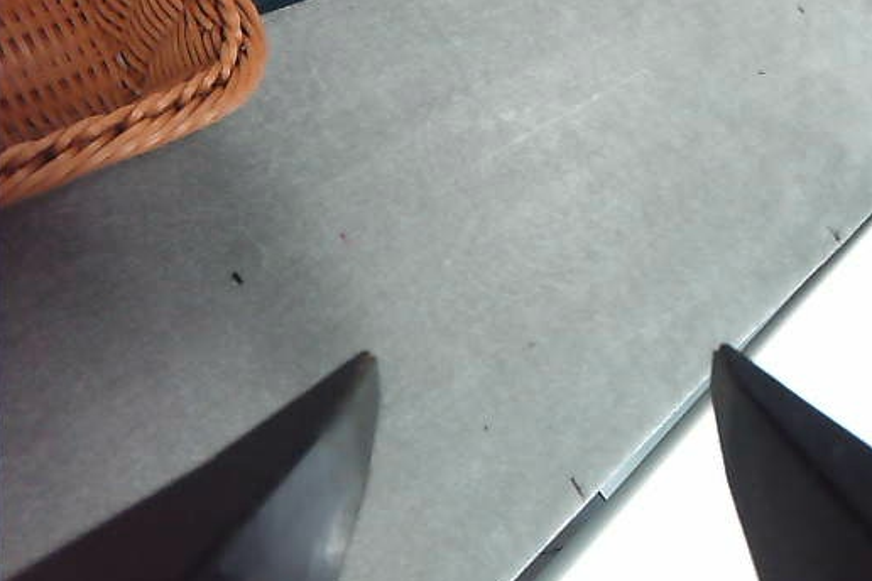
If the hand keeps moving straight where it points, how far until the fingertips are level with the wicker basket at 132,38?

Looks like 184 millimeters.

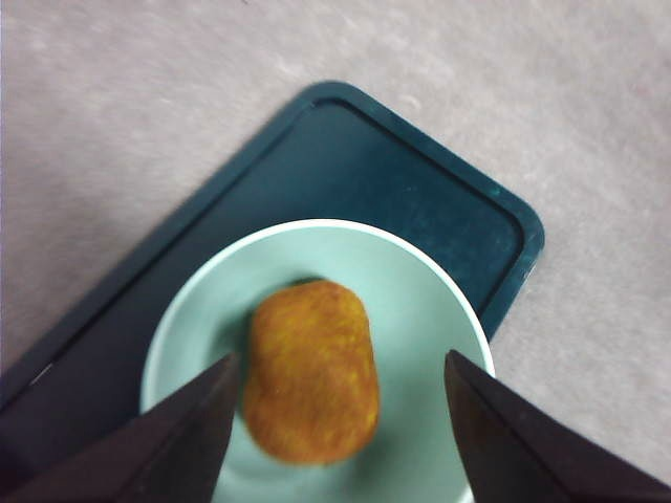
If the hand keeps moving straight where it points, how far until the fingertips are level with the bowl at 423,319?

Looks like 73 millimeters.

